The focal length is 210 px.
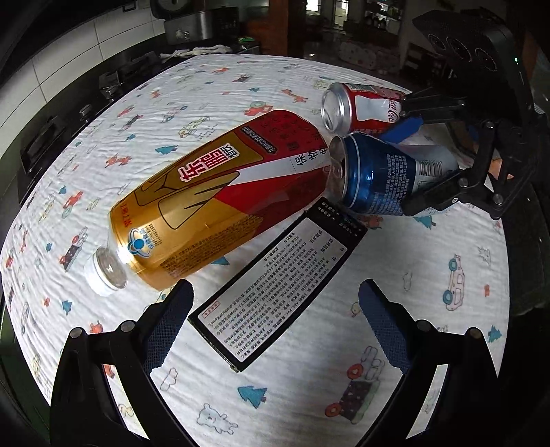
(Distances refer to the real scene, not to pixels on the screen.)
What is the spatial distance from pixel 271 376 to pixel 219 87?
0.396 meters

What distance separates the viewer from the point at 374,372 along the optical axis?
4.12 inches

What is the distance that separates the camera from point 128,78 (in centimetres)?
47.2

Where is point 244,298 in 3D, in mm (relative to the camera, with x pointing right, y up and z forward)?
(-21, -49, 128)

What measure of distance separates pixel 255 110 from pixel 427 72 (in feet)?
12.591

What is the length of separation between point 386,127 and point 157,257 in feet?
0.751

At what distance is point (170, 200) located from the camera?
0.319 feet

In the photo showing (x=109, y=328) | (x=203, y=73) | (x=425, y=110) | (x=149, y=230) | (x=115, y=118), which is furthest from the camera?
(x=203, y=73)

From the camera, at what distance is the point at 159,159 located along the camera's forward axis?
207 mm

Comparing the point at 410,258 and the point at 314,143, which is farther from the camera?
the point at 410,258

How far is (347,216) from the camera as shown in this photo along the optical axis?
157 mm

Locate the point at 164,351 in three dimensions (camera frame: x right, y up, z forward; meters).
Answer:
(-0.049, -0.056, 0.069)

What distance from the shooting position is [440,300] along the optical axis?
0.127 m

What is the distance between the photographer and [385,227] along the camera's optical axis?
16.3 centimetres

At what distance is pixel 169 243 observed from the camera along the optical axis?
0.097 meters

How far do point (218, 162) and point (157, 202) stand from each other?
39mm

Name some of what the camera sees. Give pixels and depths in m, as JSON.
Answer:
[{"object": "black box", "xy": [278, 289], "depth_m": 0.131}, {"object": "bottle", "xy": [213, 203], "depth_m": 0.103}]

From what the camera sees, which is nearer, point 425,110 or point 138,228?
point 138,228
